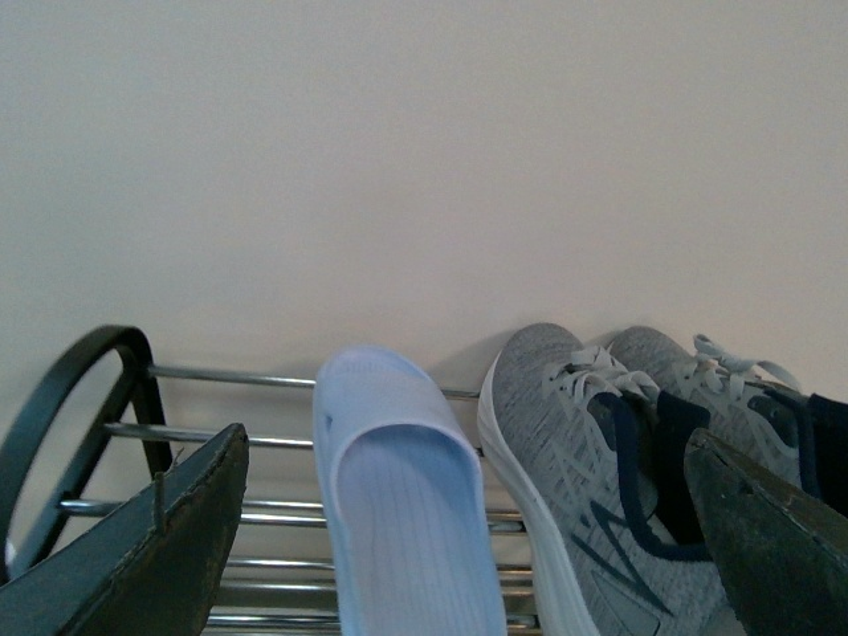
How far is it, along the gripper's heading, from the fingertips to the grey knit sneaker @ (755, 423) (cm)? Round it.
15

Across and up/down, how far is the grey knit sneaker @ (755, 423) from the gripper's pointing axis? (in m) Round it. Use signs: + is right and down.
0.18, 0.12

